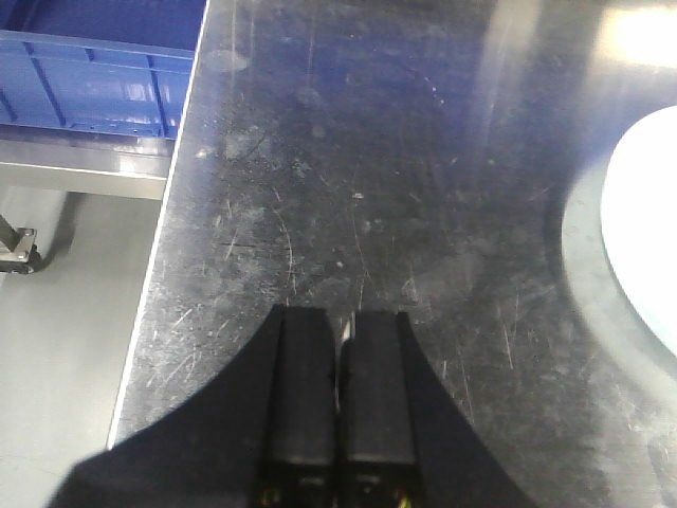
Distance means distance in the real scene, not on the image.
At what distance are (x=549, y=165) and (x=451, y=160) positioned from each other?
5.7 centimetres

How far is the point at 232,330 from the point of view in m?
0.236

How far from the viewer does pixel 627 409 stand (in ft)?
0.773

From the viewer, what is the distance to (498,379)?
0.775 feet

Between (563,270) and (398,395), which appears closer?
(398,395)

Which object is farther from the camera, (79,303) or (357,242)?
(79,303)

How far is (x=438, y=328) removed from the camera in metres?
0.245

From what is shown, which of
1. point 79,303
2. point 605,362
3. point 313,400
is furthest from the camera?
point 79,303

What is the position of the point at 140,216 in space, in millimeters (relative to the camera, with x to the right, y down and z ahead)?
(-403, -24, 1148)

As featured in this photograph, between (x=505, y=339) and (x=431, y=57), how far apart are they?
0.183 meters

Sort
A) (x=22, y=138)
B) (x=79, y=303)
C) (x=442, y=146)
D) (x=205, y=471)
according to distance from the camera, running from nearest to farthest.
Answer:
(x=205, y=471) → (x=442, y=146) → (x=22, y=138) → (x=79, y=303)

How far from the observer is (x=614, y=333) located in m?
0.253

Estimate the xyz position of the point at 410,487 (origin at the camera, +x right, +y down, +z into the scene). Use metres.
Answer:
(0.012, 0.036, 0.072)

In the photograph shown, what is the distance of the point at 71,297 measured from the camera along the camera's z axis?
1.050 metres

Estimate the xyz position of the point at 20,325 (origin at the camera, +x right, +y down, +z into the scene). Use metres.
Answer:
(-0.588, 0.190, 1.022)

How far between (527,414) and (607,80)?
227 mm

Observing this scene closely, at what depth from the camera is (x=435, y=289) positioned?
25.5 cm

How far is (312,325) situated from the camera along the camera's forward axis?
0.349 feet

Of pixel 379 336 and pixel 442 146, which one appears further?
pixel 442 146

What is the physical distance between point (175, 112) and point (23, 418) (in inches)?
25.75

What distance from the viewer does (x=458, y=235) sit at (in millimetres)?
270

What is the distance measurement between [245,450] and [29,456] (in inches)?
41.60
